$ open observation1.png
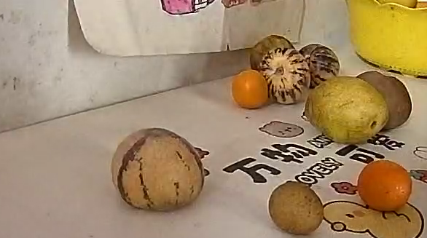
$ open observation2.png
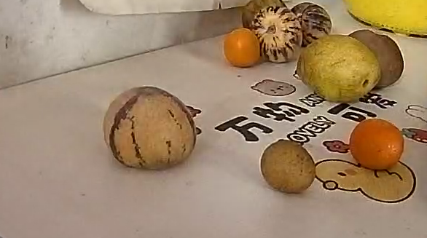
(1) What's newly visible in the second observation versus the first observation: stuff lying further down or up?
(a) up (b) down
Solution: b
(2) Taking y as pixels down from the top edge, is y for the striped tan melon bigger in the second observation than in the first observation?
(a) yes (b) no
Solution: b
